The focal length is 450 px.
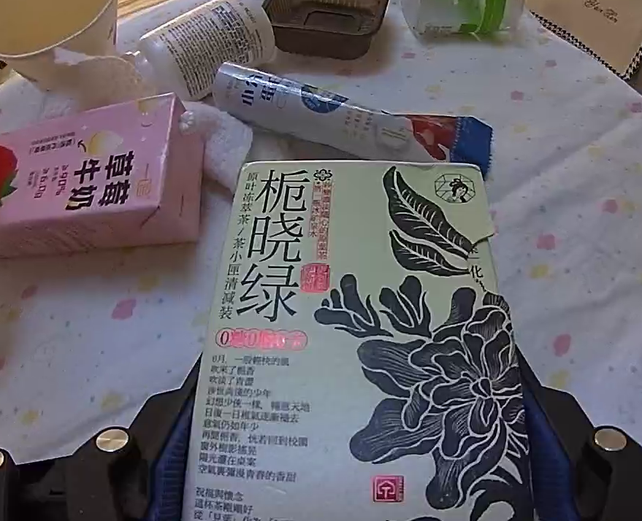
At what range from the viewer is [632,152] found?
0.188 meters

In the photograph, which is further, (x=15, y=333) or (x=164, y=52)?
(x=164, y=52)

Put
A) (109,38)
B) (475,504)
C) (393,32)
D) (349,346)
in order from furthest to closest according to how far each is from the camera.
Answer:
(393,32) > (109,38) > (349,346) > (475,504)

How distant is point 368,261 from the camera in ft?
0.351

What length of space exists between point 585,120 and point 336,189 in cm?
16.8

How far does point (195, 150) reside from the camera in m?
0.169

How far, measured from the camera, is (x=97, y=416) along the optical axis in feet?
0.468

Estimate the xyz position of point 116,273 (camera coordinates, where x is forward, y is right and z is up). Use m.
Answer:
(0.175, -0.086, -0.006)

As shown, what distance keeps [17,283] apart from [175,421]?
0.146m

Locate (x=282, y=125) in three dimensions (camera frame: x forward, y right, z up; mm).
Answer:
(185, -17, 57)

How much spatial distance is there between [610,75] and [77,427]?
1.099ft

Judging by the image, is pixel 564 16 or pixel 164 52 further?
pixel 564 16

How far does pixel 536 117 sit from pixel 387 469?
0.196m

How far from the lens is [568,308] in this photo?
149 millimetres

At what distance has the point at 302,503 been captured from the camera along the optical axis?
2.97 inches

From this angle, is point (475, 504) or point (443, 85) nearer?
point (475, 504)

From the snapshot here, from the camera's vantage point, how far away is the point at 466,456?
0.255 ft

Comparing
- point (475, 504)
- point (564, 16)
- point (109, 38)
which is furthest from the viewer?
point (564, 16)

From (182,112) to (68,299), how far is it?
0.092 metres

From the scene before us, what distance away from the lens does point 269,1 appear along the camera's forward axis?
0.738 ft

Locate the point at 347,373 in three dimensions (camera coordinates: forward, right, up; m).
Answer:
(0.092, 0.005, -0.024)

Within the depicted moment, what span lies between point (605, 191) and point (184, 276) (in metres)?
0.189

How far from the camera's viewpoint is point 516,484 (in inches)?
2.86
